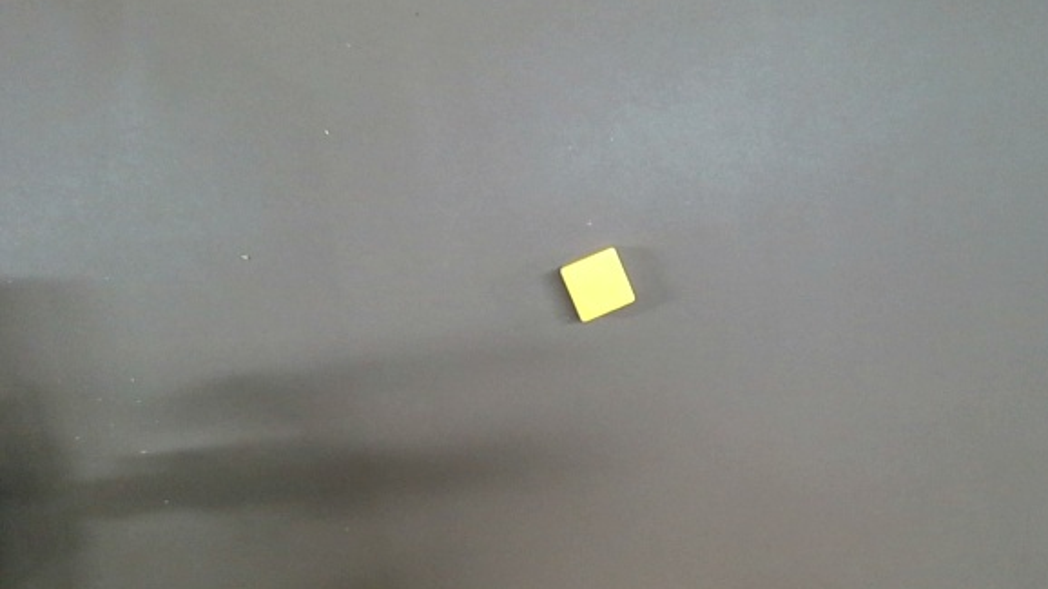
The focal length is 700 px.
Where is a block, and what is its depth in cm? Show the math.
Location: (597, 281)
Edge pixels: (566, 298), (626, 272)
Size in pixels = sqrt((626 - 566)^2 + (298 - 272)^2) = 65 px
Real size: about 5.6 cm
Depth = focal length * real size / size in pixels = 700 * 5.6 / 65 = 60.3 cm
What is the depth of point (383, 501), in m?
0.69
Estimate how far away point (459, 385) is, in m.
0.66
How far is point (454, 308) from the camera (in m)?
0.65
